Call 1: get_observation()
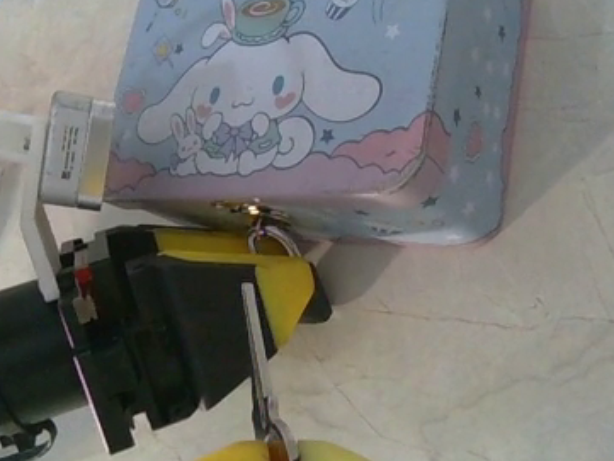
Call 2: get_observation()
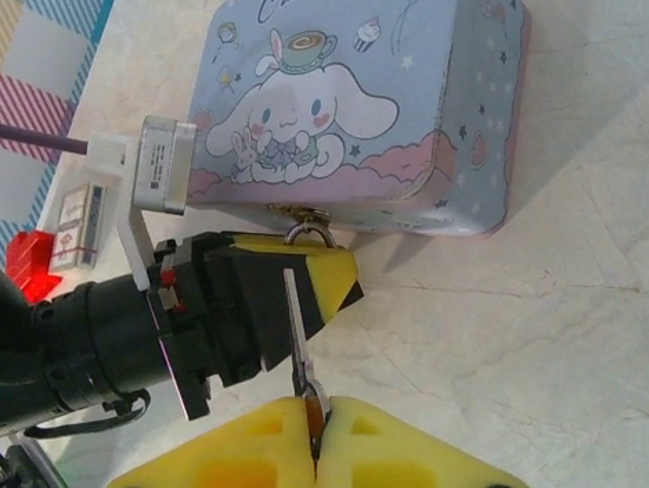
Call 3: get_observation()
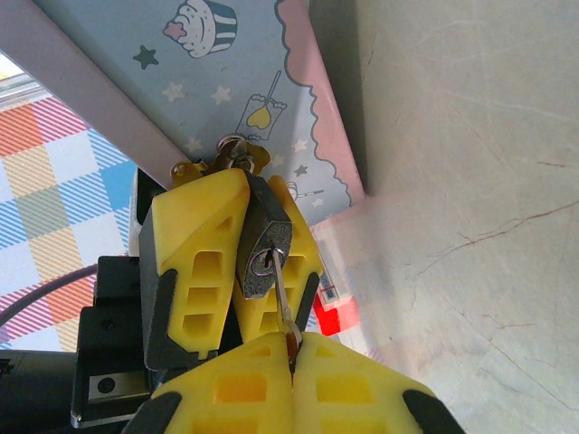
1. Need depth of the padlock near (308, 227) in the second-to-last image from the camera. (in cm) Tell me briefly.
Close to 28 cm.
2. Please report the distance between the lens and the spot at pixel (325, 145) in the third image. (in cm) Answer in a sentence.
I'd estimate 16 cm.
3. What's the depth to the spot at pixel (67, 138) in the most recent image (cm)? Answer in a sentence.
That's 71 cm.
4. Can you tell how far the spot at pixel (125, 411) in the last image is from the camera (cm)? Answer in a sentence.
The depth is 13 cm.
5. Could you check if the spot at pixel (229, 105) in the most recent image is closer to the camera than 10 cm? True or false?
False.
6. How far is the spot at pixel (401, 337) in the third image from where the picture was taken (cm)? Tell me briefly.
24 cm, roughly.
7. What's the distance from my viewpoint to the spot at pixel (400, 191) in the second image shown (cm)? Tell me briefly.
Depth: 21 cm.
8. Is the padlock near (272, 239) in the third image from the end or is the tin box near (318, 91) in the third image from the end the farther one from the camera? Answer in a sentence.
I'd go with the padlock.
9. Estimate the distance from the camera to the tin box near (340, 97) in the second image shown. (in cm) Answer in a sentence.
I'd say 24 cm.
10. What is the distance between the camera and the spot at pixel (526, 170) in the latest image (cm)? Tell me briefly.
8 cm.
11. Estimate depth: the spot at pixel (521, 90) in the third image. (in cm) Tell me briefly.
Roughly 8 cm from the viewpoint.
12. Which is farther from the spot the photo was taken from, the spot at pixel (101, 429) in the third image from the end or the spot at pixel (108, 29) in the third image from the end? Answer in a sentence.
It's the spot at pixel (108, 29) in the third image from the end.
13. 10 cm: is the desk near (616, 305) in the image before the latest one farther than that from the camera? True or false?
True.
